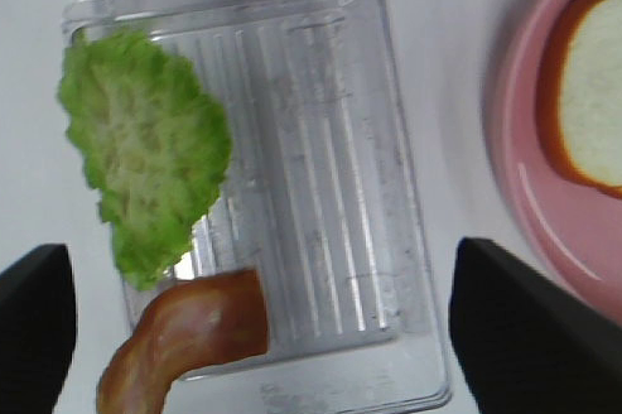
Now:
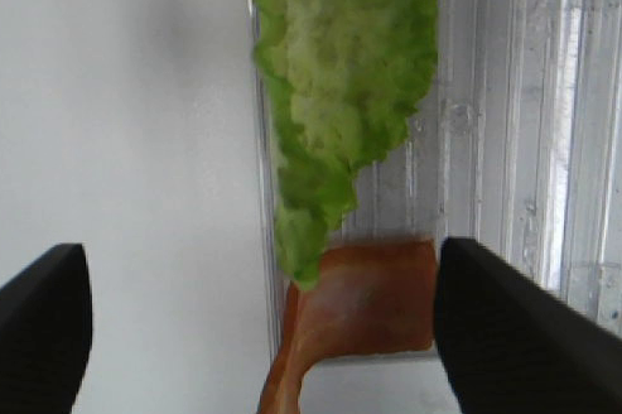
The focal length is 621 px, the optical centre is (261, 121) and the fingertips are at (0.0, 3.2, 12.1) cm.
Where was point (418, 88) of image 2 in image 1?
[221, 163]
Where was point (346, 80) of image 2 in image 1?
[170, 161]
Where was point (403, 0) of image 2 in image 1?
[201, 109]
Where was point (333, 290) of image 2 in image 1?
[191, 315]
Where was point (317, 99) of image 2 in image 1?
[150, 174]
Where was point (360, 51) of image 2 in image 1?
[177, 142]
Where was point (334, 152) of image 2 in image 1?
[169, 210]
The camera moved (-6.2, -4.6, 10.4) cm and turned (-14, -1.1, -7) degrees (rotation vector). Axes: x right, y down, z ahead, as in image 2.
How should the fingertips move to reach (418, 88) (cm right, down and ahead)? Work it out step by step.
In image 1: (221, 163)
Lens distortion: small
With the camera's turn undone = (221, 163) rotated by (14, 1.1, 7) degrees = (237, 6)
Shift in x = 237 - 418 = -181 px
Pixels from centre = 237 - 261 = -24 px
Depth = (focal length * move right - pixels from centre * move ahead) / shift = (621 * (-6.2) - (-24) * 10.4) / (-181) = (-3850.2 - (-249.6)) / (-181) = -3600.6 / (-181) = 19.9 cm
Right of the camera = (x - centre x) * depth / focal length = (418 - 261) * 19.9 / 621 = 5.0 cm
Down from the camera = (y - centre y) * depth / focal length = (88 - 121) * 19.9 / 621 = -1.1 cm
Offset = (right, down, depth) - fingertips = (5.0, -1.1, 19.9) - (0.0, 3.2, 12.1) = (5.0, -4.3, 7.8) cm
Is that point where the fingertips would close? no
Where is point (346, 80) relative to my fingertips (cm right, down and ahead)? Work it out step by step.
In image 1: (170, 161)
Lens distortion: small
With the camera's turn undone = (170, 161) rotated by (14, 1.1, 7) degrees = (186, -2)
Shift in x = 186 - 346 = -160 px
Pixels from centre = 186 - 261 = -75 px
Depth = (focal length * move right - pixels from centre * move ahead) / shift = (621 * (-6.2) - (-75) * 10.4) / (-160) = (-3850.2 - (-780)) / (-160) = -3070.2 / (-160) = 19.2 cm
Right of the camera = (x - centre x) * depth / focal length = (346 - 261) * 19.2 / 621 = 2.6 cm
Down from the camera = (y - centre y) * depth / focal length = (80 - 121) * 19.2 / 621 = -1.3 cm
Offset = (right, down, depth) - fingertips = (2.6, -1.3, 19.2) - (0.0, 3.2, 12.1) = (2.6, -4.5, 7.1) cm
Is that point where the fingertips would close? no
